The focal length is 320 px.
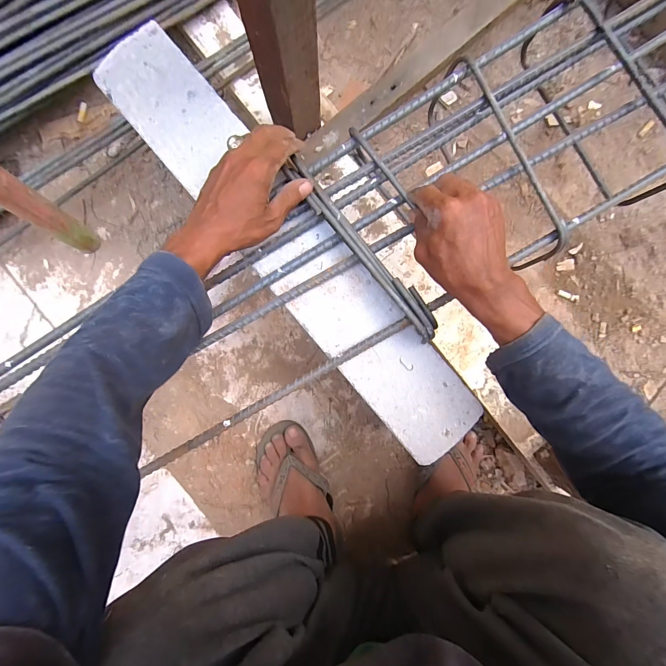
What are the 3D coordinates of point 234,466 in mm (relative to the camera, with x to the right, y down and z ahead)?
(-173, 233, 565)

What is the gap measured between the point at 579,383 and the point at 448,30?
0.542 meters

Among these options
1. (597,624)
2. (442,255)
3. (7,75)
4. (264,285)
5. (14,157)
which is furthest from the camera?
(14,157)

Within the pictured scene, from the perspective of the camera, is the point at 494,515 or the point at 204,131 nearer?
the point at 494,515

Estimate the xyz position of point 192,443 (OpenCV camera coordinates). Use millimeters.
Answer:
(-157, 122, 360)

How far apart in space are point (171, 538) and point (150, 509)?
62 mm

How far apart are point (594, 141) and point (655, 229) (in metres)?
0.196

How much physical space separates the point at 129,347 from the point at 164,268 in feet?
0.227

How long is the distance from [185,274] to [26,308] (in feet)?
1.650

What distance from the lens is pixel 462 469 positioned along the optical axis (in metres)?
0.514

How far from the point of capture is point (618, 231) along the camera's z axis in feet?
1.949

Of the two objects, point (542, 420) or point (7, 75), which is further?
point (7, 75)

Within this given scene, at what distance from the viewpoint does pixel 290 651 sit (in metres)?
0.197

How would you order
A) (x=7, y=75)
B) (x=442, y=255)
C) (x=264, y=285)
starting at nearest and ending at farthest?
1. (x=442, y=255)
2. (x=264, y=285)
3. (x=7, y=75)

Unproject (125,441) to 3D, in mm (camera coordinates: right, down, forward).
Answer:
(-160, 83, 249)

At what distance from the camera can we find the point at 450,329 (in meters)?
0.507

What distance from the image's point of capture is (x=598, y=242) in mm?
590

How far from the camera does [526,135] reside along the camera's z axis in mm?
603

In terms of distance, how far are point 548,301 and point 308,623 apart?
59.0cm

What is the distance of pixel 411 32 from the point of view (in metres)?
0.601

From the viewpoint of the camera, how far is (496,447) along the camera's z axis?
1.834 ft

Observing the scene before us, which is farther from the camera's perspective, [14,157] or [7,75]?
[14,157]

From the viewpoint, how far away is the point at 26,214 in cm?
41.9
